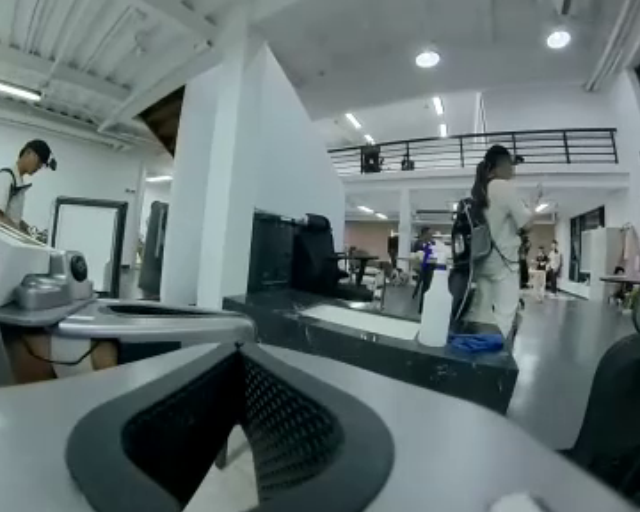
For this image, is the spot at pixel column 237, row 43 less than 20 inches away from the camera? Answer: No
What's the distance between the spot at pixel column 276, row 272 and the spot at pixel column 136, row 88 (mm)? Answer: 2647 millimetres
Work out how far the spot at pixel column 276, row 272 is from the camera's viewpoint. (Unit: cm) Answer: 214.6 centimetres
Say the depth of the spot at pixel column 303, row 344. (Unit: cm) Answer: 86.6 centimetres
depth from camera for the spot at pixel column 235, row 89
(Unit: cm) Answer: 143.9 centimetres
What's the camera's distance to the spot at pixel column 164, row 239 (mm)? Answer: 2120 millimetres
